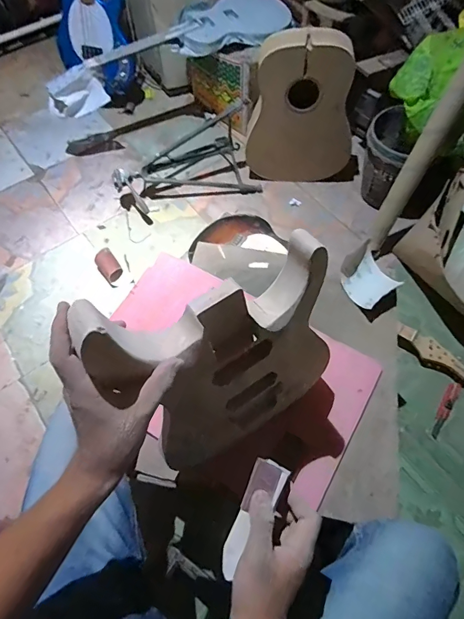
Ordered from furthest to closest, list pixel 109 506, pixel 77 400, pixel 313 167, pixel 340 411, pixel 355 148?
pixel 355 148, pixel 313 167, pixel 340 411, pixel 109 506, pixel 77 400

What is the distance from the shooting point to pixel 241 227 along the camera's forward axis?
134.8cm

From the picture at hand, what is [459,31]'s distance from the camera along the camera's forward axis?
3.561 feet

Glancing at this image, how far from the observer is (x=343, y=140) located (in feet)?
4.446

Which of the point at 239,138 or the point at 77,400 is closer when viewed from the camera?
the point at 77,400

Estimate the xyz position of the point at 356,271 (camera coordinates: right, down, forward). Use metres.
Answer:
(0.268, -0.081, 0.817)

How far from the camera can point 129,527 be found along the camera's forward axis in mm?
535

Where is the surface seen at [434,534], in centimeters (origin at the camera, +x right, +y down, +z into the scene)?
(27.8, 30.8, 52.2)

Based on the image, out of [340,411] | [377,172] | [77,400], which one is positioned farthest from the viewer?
[377,172]

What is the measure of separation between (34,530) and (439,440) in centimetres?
103.8

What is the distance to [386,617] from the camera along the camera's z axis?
1.470ft

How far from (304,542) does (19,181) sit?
1.650 metres

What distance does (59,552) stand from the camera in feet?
1.144

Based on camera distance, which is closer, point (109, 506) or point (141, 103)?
point (109, 506)

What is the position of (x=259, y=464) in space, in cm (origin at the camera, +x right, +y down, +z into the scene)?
(3.0, 16.8, 41.3)

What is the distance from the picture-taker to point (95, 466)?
0.336 m

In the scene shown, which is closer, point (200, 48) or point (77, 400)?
point (77, 400)

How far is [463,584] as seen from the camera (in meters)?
0.897

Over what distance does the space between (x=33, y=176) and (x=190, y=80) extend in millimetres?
758

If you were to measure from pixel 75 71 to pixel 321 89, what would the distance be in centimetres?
82.9

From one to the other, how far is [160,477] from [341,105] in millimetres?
1219

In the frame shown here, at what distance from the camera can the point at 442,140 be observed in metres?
1.030

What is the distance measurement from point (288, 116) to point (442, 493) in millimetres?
1207
